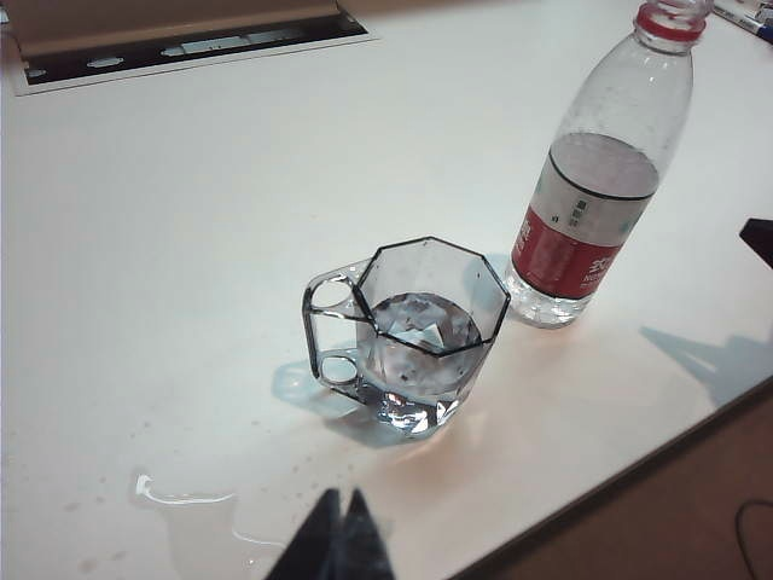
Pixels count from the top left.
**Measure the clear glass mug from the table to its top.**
It stands 4.0 inches high.

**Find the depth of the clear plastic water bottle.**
About 12.1 inches from the camera.

